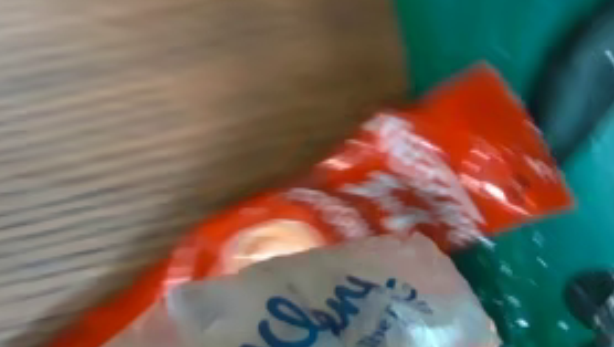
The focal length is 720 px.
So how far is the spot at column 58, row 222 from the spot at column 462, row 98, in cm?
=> about 8 cm
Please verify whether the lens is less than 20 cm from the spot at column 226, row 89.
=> yes
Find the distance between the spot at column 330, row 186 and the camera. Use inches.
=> about 5 in
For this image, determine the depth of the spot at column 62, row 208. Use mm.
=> about 134 mm
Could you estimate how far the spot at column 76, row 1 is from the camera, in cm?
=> about 12 cm
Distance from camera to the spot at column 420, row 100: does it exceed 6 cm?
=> yes
